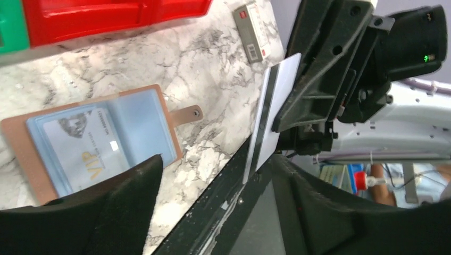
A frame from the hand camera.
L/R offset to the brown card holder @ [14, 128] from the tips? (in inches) 6.4 in left
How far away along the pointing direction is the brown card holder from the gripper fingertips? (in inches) 1.5 in
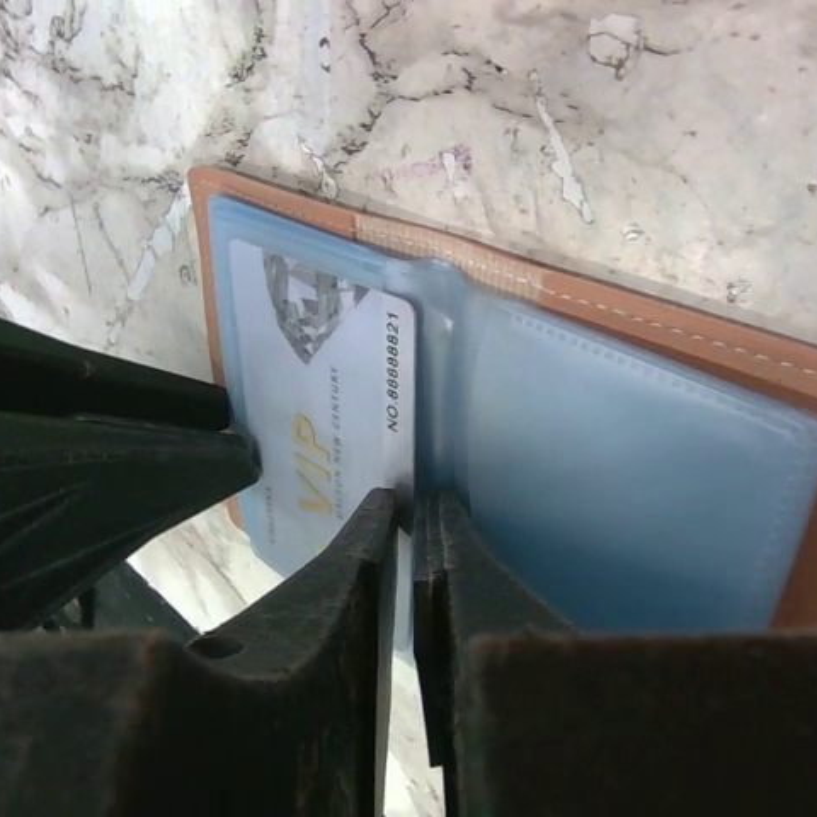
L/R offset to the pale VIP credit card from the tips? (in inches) 0.7 in left
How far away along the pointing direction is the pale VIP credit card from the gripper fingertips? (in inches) 1.2 in
